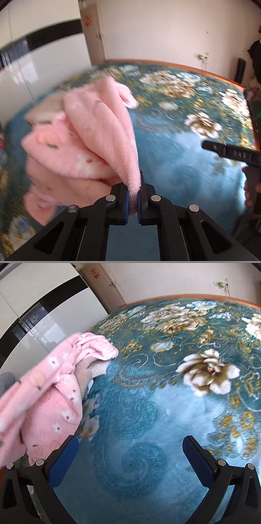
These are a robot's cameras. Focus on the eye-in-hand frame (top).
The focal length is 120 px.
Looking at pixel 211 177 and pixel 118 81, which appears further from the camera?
pixel 118 81

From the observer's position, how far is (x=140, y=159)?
0.401m

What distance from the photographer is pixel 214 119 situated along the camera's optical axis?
482 mm

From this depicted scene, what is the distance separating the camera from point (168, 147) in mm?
417

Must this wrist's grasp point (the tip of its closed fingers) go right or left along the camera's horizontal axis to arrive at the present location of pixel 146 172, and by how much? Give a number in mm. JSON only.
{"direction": "right", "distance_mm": 49}

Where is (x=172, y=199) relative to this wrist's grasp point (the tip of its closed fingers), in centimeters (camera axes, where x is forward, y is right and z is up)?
(16.0, 11.8, -14.4)

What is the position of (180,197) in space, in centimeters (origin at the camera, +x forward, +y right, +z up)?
(28.9, 14.0, -18.2)

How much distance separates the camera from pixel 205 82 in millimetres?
780

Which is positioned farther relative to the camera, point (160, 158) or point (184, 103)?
point (184, 103)

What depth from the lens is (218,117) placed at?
487 mm

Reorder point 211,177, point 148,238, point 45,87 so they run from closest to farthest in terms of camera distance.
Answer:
point 148,238 → point 211,177 → point 45,87

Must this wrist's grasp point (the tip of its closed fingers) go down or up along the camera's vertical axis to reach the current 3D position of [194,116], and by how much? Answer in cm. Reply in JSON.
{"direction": "up", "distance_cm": 11.5}

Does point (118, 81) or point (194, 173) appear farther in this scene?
point (118, 81)

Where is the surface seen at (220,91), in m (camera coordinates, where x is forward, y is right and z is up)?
(0.665, 0.615, 0.281)

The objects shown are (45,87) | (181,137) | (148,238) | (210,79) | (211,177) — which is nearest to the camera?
(148,238)

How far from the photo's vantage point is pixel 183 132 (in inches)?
17.88

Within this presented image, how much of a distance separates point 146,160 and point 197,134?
23.1cm

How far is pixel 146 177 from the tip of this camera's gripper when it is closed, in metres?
0.251

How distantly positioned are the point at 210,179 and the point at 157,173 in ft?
0.567

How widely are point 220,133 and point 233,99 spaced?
417mm

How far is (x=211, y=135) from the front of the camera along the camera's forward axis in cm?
42.3

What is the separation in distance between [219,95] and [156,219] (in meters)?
0.855

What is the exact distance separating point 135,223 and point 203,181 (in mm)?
232

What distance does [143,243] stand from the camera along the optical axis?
0.695 ft

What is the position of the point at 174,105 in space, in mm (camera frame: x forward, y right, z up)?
(587, 222, 125)

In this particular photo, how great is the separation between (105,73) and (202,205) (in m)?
1.274

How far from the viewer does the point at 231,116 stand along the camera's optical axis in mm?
483
